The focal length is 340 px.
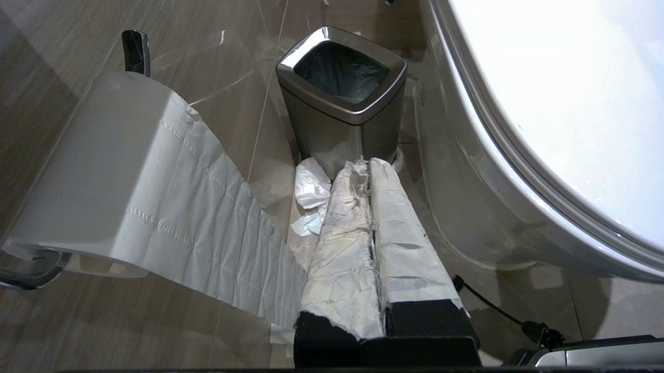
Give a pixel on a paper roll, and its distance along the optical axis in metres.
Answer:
[109, 171], 0.175 metres

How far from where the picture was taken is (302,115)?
72.1 cm

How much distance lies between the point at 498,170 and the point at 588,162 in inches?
3.24

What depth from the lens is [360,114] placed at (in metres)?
0.612

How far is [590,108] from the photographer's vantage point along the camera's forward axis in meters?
0.371

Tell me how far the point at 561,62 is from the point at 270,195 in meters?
0.521

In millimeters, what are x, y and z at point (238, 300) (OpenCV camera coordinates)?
(-89, 102, 301)

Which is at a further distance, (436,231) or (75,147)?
(436,231)

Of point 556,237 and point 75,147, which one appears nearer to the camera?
point 75,147

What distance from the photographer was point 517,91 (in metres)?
0.392

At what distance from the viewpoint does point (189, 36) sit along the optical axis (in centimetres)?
41.7

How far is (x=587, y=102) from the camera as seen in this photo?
37.6cm

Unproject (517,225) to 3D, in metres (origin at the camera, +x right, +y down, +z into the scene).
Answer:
(0.225, 0.049, 0.428)

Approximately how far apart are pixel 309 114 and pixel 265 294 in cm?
41.9

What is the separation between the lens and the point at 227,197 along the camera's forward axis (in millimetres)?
279

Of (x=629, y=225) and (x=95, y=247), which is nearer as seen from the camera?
(x=95, y=247)

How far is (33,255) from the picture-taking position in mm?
163

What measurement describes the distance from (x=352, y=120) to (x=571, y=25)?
337 mm
